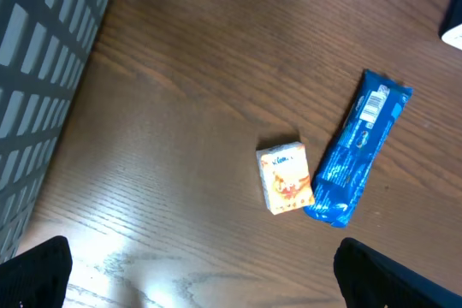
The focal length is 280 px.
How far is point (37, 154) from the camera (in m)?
0.218
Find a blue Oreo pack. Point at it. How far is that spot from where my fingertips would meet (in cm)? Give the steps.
Where the fingertips would meet: at (198, 253), depth ≈ 9.5 cm
Blue Oreo pack: at (382, 98), depth ≈ 31.9 cm
Forward = object depth − fingertip depth = 31.9 − 9.5 = 22.4 cm
Right of the fingertips ≈ 21.1 cm
Down from the fingertips ≈ -9.9 cm
Distance = √(forward² + right² + down²) = √(22.4² + 21.1² + (-9.9)²) = 32.3 cm
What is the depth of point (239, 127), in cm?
33.2
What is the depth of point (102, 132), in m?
0.312
